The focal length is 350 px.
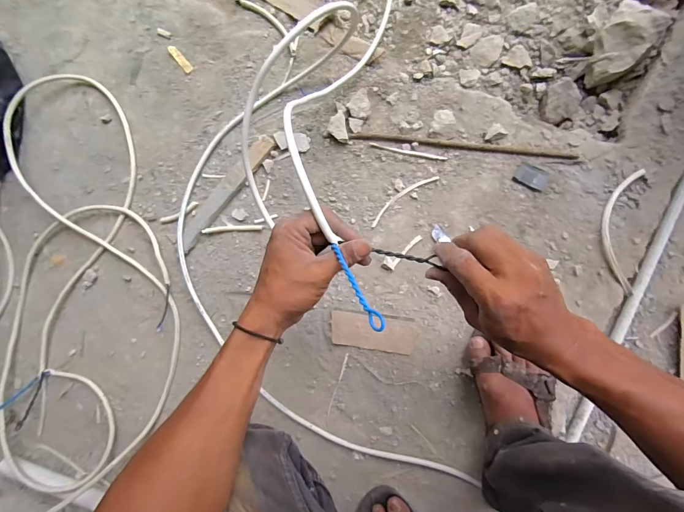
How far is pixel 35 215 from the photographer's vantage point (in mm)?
692

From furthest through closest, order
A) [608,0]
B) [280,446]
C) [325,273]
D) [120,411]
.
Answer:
[120,411] > [608,0] > [280,446] > [325,273]

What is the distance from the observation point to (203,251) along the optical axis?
64.1cm

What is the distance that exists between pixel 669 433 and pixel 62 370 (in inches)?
34.87

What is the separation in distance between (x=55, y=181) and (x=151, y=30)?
34.8cm

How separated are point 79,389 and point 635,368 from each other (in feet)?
2.764

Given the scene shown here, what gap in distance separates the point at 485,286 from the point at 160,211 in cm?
59.1

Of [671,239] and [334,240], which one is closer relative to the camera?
[334,240]

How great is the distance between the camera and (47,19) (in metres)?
0.690

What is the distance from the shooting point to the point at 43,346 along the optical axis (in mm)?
683

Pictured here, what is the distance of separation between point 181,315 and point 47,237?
1.078 ft

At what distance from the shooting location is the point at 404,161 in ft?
1.930

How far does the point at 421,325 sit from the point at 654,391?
33.4 centimetres

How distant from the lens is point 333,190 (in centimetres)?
59.7

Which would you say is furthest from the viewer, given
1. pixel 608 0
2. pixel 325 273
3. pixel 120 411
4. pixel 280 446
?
pixel 120 411

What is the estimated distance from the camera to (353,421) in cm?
59.5

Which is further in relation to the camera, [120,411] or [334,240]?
[120,411]

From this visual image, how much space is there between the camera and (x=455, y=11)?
1.910 ft

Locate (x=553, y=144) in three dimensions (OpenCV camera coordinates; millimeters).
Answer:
(331, -174, 554)

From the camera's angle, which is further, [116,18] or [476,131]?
[116,18]

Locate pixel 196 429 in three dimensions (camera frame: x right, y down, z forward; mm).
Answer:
(-123, 147, 299)

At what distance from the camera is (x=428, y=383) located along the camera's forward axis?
58.5 centimetres

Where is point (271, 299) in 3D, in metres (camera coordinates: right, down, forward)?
(-0.066, 0.041, 0.333)
